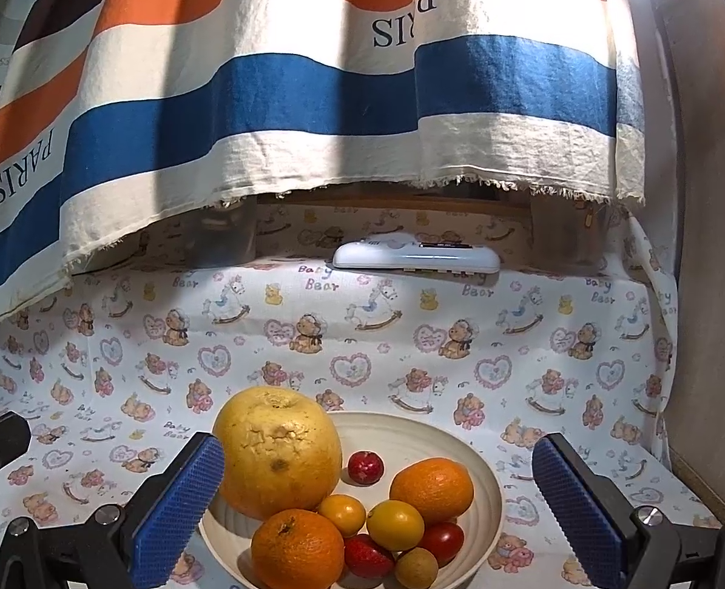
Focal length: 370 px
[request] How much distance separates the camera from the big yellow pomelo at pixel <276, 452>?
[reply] 186 millimetres
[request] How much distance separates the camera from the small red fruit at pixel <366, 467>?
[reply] 240 millimetres
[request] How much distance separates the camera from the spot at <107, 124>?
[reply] 217 millimetres
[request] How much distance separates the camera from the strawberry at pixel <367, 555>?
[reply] 155 millimetres
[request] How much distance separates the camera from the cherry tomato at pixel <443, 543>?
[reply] 168 millimetres
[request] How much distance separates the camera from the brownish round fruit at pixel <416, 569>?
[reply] 148 millimetres
